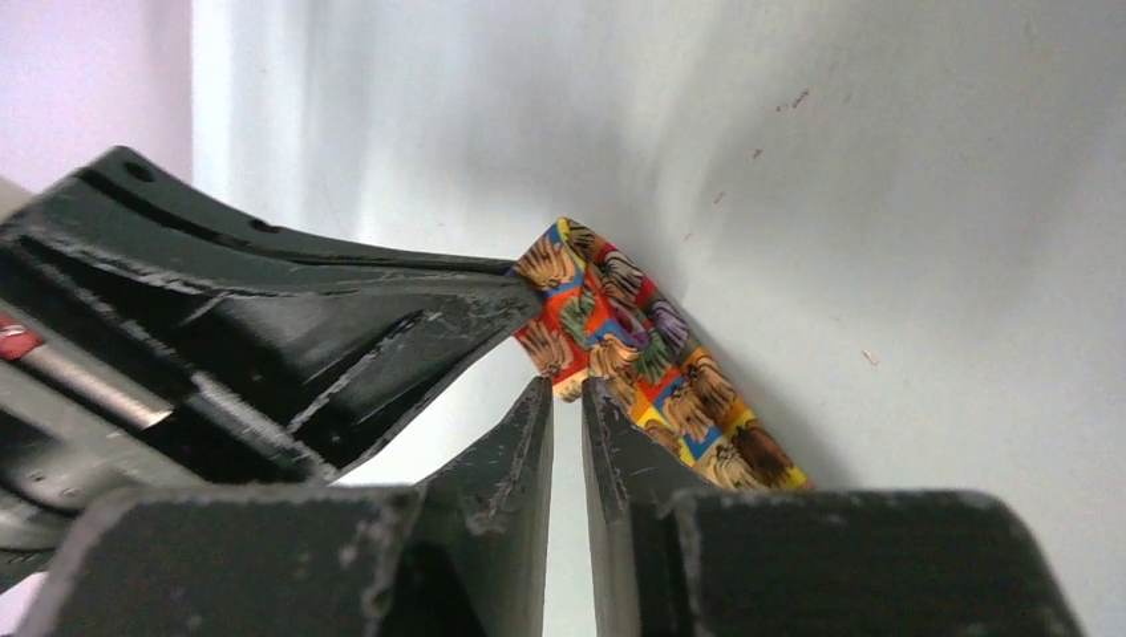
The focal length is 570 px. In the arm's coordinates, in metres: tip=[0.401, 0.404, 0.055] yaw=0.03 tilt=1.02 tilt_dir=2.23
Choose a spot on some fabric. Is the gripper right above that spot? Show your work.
Fabric: at (607, 332)
Spot straight below the gripper: (639, 368)
Error right in the image ≈ -0.007 m
Error up in the image ≈ 0.010 m
Image right, in the arm's axes = (cos(yaw), sin(yaw)) = (cos(0.03), sin(0.03)) = (1.000, 0.030)
Image up, in the arm's axes = (-sin(yaw), cos(yaw)) = (-0.030, 1.000)
Move = error right · image right + error up · image up = -0.007 · (1.000, 0.030) + 0.010 · (-0.030, 1.000) = (-0.007, 0.010) m
Goal = tip + move = (0.401, 0.404) + (-0.007, 0.010) = (0.394, 0.414) m
Length of the move = √((-0.007)² + 0.010²) = 0.012 m
Lined up (within 0.02 m)? 0.012 < 0.02, so yes
